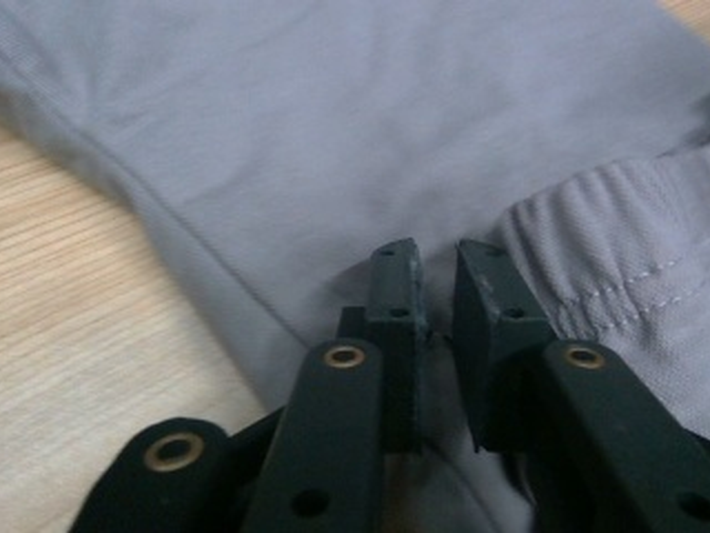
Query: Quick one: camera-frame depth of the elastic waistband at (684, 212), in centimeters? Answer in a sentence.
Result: The estimated depth of the elastic waistband at (684, 212) from the camera is 11.7 centimeters.
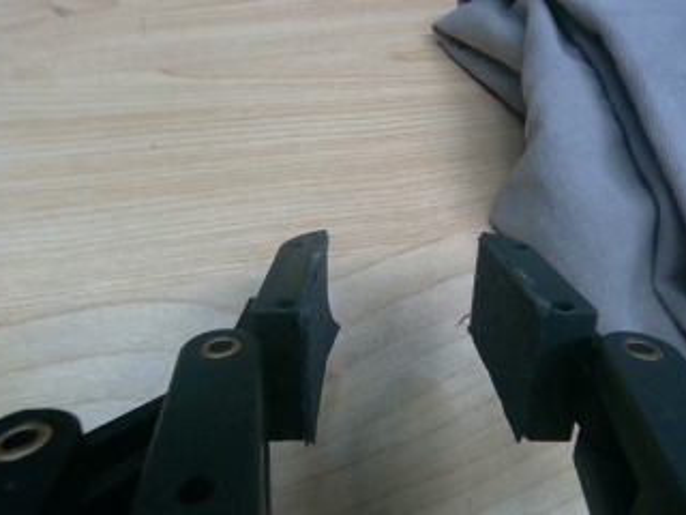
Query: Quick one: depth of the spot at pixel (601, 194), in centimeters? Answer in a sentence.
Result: The estimated depth of the spot at pixel (601, 194) from the camera is 13.8 centimeters.
